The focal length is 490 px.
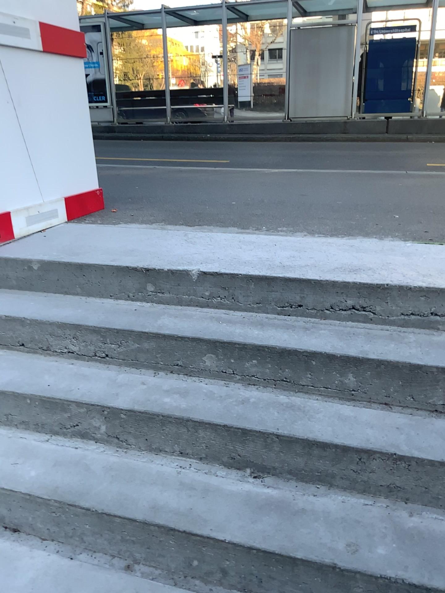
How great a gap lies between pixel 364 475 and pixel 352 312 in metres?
0.63

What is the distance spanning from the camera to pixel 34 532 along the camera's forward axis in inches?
62.5

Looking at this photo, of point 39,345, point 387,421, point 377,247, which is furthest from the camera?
point 377,247

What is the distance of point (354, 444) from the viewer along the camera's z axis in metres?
1.49

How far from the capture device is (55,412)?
1.80 m

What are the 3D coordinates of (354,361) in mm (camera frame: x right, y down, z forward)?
(466, 250, 1720)

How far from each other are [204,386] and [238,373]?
0.14 m

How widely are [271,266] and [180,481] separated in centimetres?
93

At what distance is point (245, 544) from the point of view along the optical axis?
137cm

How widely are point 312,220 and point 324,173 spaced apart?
5.97 feet

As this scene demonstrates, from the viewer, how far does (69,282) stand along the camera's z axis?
2.27 metres

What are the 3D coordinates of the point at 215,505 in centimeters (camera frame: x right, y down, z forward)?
(-2, 65, 148)

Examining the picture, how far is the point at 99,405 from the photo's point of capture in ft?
5.71

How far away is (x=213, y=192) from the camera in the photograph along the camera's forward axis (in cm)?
378

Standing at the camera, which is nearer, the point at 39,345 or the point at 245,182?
the point at 39,345

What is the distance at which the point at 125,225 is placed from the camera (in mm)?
2758

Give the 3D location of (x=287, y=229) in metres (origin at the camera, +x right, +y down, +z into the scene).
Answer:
(0.36, -0.33, 2.71)

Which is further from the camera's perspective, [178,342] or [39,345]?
[39,345]

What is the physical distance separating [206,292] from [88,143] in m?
1.80

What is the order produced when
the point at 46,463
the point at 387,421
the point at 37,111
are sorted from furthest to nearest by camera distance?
1. the point at 37,111
2. the point at 46,463
3. the point at 387,421

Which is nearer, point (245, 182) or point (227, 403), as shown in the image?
point (227, 403)

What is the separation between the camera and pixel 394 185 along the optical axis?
4.16 meters

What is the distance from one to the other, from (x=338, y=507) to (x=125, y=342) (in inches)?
38.8
